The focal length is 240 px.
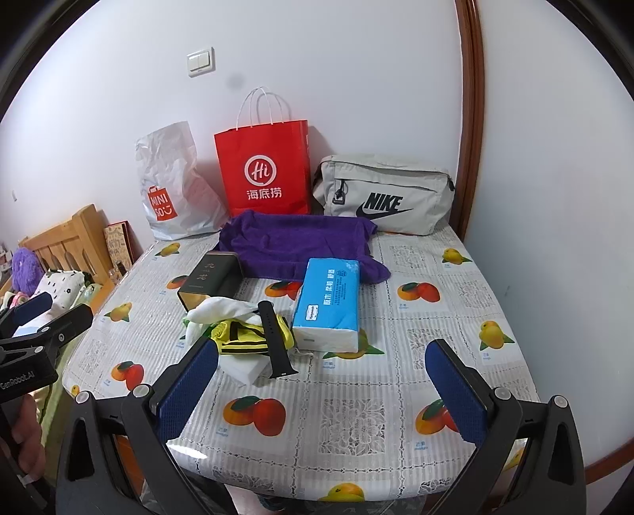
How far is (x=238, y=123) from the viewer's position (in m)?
0.598

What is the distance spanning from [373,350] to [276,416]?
0.169 m

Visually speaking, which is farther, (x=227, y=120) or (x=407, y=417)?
(x=227, y=120)

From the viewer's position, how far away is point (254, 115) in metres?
0.586

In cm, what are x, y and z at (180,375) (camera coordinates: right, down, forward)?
(-5.3, 4.0, 7.4)

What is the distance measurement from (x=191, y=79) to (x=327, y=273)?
0.718 m

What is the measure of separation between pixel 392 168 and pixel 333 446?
1.909 feet

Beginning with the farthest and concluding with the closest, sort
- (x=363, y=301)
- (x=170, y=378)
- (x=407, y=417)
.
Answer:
(x=363, y=301), (x=407, y=417), (x=170, y=378)

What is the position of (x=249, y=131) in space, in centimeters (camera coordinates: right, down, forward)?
(-17.9, -34.2, 51.5)

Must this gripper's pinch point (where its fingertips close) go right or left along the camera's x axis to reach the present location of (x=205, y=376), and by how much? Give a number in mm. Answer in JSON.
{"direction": "left", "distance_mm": 53}

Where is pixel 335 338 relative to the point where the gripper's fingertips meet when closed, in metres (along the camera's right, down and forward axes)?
(0.017, 0.056, 0.192)

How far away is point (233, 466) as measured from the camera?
0.205m

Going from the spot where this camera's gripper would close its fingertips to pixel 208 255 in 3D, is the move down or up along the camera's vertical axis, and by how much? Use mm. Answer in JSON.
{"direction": "up", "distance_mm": 64}

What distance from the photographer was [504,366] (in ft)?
0.928

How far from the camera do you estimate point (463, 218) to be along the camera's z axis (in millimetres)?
717

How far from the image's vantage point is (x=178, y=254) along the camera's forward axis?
0.570 meters

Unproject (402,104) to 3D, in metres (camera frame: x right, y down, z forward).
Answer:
(0.233, -0.479, 0.562)

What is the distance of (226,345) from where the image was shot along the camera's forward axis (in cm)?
26.4

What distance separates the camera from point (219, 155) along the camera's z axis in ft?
1.809

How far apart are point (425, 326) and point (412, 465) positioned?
0.225 metres

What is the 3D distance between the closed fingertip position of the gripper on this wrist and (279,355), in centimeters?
16.2

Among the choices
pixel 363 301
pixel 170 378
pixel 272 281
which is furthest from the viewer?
pixel 272 281

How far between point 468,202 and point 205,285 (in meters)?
0.783

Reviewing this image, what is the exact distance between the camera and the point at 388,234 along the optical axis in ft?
1.971

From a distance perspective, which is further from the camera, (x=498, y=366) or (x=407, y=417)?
(x=498, y=366)

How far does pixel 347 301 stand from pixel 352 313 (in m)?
0.021

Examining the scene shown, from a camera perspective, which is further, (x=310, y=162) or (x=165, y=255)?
(x=310, y=162)
